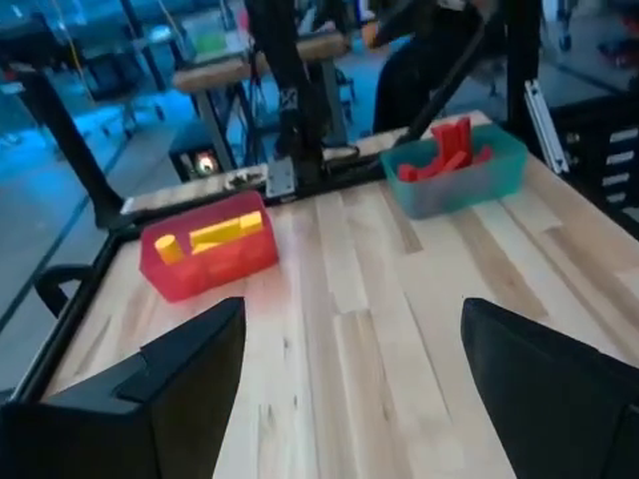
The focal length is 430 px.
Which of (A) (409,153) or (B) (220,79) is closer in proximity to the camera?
(A) (409,153)

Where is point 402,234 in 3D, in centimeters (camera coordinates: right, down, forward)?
(11.7, -0.6, 60.7)

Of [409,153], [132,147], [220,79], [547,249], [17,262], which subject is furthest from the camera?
[132,147]

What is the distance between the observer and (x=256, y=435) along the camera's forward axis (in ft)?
1.333

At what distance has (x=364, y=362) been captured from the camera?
0.447 meters

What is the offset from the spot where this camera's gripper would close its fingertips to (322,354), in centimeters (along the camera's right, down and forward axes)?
(-0.6, 10.5, 35.9)

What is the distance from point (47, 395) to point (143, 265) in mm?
189

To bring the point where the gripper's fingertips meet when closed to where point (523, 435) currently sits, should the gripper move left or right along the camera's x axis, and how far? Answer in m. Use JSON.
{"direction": "right", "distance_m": 0.029}

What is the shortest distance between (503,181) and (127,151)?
354.2cm

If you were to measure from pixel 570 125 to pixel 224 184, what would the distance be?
65.1cm

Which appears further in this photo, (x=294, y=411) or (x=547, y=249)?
(x=547, y=249)

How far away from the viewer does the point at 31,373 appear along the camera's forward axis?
523 millimetres

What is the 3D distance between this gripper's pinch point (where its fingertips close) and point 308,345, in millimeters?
387

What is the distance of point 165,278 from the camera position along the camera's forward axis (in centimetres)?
57.5

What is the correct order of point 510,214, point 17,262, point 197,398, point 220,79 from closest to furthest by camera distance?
point 197,398
point 510,214
point 220,79
point 17,262

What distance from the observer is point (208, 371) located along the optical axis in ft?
0.253

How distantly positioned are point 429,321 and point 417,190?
19.0 cm

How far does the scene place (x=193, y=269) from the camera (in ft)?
1.902

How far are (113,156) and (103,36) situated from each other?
0.951 meters

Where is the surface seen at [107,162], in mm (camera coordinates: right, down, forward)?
(-1691, -609, 3418)

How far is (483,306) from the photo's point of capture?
0.100 meters

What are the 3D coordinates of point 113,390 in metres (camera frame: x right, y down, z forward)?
(-0.029, 0.021, 0.060)

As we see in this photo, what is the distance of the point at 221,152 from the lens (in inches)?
80.31

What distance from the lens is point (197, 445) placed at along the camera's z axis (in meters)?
0.074

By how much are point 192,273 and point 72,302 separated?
0.206 m

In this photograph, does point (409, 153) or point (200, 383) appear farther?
point (409, 153)

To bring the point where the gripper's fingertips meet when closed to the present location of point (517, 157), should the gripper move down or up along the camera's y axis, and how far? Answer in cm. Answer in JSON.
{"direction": "up", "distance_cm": 13.1}
